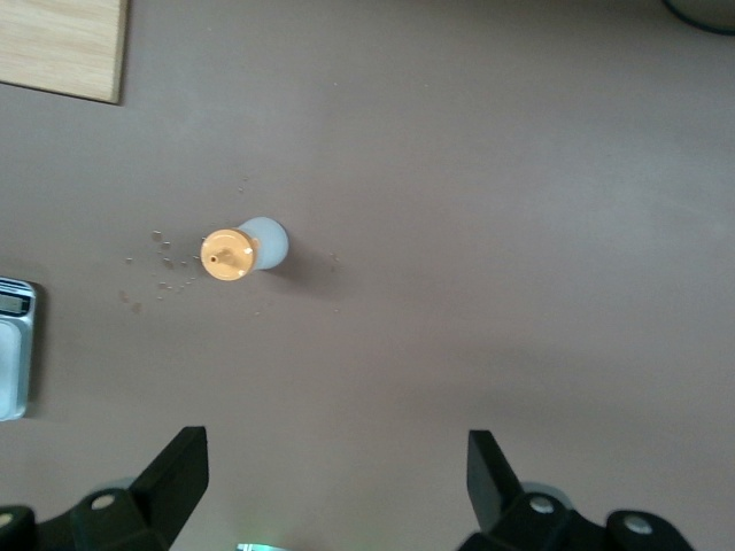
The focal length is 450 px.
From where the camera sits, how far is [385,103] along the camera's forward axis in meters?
0.587

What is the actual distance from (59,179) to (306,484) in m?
0.557

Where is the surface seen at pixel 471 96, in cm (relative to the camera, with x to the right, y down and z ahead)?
(13.4, -23.9, 58.6)

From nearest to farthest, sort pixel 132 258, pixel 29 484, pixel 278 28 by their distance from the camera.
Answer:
pixel 278 28
pixel 132 258
pixel 29 484

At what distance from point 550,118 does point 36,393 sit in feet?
2.707

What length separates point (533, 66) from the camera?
58.1cm

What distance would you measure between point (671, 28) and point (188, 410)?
84.4 cm

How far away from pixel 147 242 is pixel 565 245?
1.903ft

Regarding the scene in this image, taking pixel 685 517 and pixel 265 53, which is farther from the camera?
pixel 685 517

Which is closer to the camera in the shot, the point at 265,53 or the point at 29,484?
the point at 265,53

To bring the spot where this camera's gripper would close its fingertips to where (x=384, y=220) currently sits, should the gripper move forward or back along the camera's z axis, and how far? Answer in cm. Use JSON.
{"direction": "forward", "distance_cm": 44.6}

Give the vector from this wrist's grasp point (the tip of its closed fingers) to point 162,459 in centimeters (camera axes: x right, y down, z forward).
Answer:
(-4.8, -0.8, -4.0)

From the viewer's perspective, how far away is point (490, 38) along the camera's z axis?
57.6 cm

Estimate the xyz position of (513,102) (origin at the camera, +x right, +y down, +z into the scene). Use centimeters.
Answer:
(19.1, -23.3, 58.8)

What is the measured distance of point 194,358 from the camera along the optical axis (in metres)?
0.637

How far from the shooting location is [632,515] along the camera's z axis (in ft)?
0.323

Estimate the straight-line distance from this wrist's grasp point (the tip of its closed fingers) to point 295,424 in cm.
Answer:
52.3

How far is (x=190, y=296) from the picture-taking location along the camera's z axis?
0.624m

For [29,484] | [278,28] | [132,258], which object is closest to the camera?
[278,28]

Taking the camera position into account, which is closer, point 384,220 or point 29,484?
point 384,220

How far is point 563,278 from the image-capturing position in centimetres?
62.4

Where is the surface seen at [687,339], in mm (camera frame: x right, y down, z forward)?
(460, 90, 638)

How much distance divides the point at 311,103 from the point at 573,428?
0.597 m

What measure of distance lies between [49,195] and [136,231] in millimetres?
124

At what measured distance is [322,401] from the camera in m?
0.648

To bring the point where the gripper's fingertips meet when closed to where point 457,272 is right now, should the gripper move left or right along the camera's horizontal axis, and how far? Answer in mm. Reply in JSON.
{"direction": "right", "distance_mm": 133}

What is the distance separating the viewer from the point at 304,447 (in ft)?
2.160
